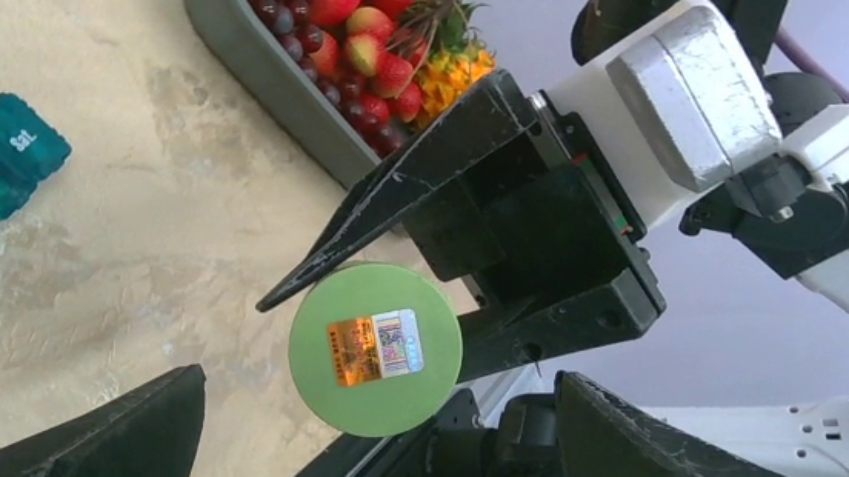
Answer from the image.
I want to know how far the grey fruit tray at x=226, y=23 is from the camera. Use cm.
39.8cm

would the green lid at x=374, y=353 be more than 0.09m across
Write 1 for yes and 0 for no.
0

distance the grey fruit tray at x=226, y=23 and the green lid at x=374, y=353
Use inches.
12.6in

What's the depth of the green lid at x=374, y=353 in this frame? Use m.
0.169m

